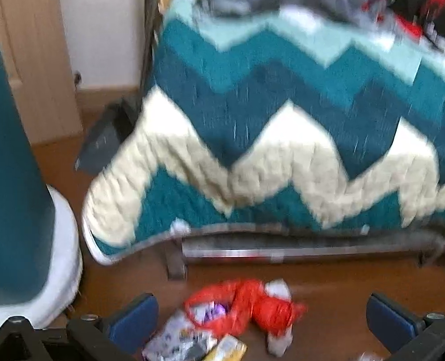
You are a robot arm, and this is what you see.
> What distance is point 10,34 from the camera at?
56.7cm
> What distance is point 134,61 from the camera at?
82.3cm
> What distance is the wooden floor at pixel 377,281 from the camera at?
65.5cm
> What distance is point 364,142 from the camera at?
34.3cm
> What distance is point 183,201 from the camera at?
41.1cm
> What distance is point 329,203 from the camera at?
40.1cm
